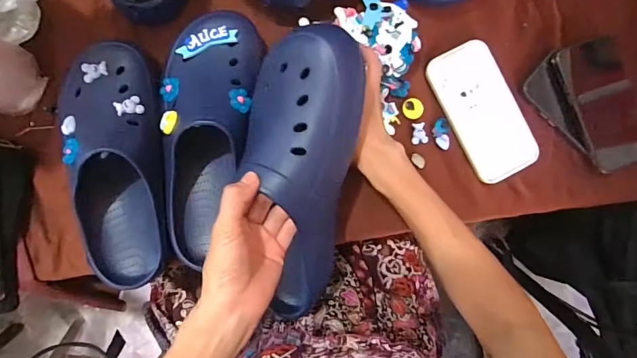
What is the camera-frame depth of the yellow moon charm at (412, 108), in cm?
48.3
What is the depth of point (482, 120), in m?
0.48
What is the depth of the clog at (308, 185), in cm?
38.3
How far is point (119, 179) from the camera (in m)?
0.39
